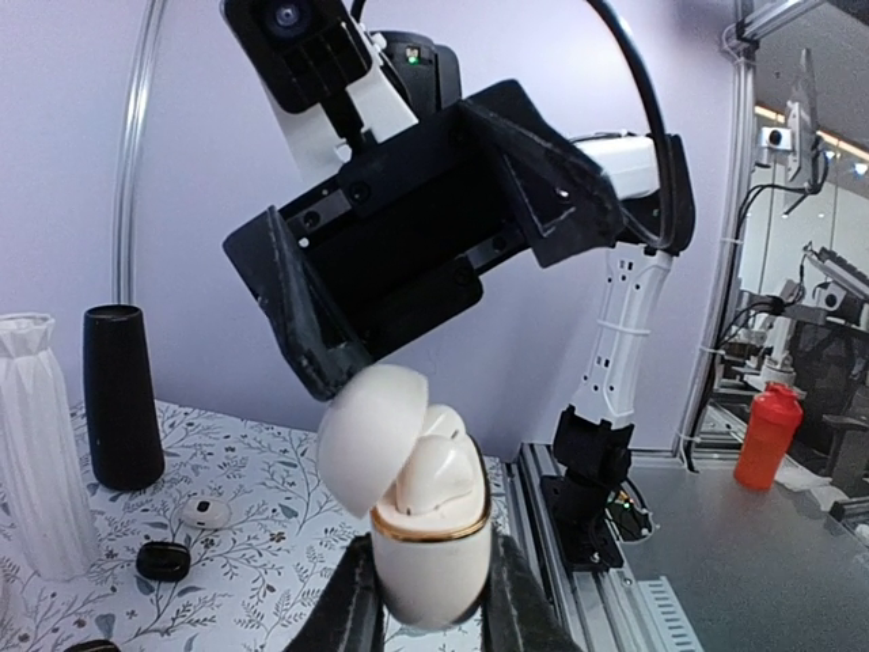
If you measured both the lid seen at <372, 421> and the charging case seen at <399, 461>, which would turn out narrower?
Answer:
lid
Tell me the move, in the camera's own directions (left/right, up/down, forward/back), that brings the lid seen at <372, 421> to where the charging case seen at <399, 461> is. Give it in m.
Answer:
right 0.004 / down 0.006 / back 0.001
